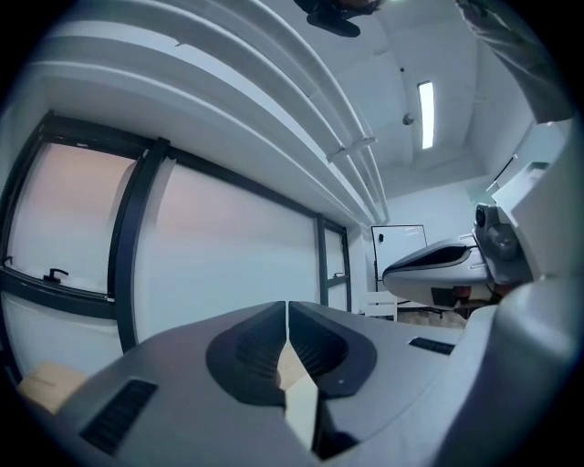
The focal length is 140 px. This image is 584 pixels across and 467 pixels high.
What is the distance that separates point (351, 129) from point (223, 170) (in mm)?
912

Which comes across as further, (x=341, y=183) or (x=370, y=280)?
(x=370, y=280)

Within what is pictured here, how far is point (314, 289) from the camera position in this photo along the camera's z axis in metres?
1.47

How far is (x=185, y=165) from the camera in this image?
26.25 inches

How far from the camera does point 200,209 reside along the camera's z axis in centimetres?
72.8

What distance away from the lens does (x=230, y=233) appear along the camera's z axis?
0.86 m

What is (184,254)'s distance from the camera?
63.1 centimetres

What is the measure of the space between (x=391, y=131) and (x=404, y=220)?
181.5cm

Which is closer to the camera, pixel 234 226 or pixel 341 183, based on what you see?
pixel 234 226

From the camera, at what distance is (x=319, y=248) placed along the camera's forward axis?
1600 millimetres

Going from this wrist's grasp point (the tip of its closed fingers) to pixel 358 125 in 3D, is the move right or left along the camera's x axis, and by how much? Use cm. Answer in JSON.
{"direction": "right", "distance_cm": 44.0}

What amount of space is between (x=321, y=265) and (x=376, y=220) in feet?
5.98

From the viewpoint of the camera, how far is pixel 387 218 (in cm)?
245.1

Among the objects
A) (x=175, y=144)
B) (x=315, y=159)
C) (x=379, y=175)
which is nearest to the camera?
(x=175, y=144)

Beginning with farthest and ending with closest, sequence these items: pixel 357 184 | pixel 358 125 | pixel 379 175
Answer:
pixel 357 184
pixel 379 175
pixel 358 125

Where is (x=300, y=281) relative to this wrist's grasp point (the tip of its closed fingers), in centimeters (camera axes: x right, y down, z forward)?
(10.3, 41.0, 120.2)

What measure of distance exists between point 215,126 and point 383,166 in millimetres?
3514

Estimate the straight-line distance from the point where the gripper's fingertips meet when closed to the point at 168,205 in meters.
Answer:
0.84

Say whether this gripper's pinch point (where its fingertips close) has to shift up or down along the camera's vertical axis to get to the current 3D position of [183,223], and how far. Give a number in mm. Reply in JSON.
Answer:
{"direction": "up", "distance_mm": 118}

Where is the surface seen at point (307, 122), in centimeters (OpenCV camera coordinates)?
(11.4, -69.3, 70.5)

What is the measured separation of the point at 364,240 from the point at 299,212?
1427 millimetres

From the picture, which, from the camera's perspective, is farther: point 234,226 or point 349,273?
point 349,273

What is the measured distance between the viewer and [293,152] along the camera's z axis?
96.9cm

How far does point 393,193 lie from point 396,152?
91.9cm

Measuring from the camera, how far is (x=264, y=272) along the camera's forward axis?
3.317 ft

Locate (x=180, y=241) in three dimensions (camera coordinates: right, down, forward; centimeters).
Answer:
(-58.5, 3.6, 62.3)

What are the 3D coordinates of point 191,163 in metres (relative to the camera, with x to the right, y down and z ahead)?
(-0.599, -0.434, 0.677)
